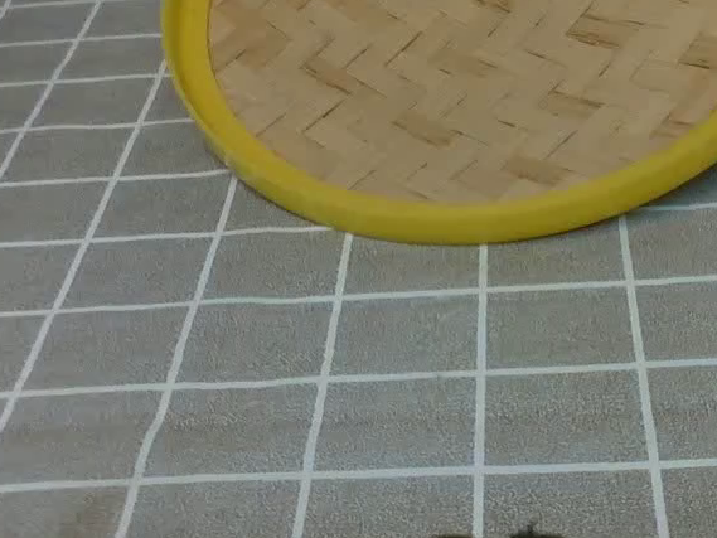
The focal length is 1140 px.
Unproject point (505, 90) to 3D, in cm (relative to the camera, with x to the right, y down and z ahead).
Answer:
(5.8, -7.0, 44.6)

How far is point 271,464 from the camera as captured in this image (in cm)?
32.3

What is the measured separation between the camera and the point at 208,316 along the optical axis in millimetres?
380

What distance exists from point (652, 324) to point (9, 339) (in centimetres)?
20.8

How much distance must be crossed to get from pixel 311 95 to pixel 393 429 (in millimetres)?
176

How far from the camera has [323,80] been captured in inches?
18.20

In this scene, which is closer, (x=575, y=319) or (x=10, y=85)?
(x=575, y=319)

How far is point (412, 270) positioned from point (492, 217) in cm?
3.2

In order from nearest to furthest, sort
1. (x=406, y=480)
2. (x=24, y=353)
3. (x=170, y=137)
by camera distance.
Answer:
(x=406, y=480), (x=24, y=353), (x=170, y=137)

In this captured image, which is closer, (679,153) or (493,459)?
(493,459)

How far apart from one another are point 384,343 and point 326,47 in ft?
0.54

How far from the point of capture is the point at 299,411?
338mm

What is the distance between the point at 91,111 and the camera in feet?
1.65

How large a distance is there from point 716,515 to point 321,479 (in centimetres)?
10.7

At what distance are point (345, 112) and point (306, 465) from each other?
0.17 metres

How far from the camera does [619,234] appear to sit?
0.38 m

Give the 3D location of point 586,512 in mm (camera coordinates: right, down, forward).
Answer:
(60, 64, 291)

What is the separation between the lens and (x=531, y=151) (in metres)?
0.41

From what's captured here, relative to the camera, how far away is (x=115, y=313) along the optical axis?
1.273 ft

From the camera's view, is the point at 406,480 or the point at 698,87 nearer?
the point at 406,480

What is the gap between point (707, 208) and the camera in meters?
0.39

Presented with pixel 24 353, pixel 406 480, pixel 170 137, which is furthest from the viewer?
pixel 170 137

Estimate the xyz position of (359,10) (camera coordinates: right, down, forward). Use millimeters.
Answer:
(1, -108, 487)
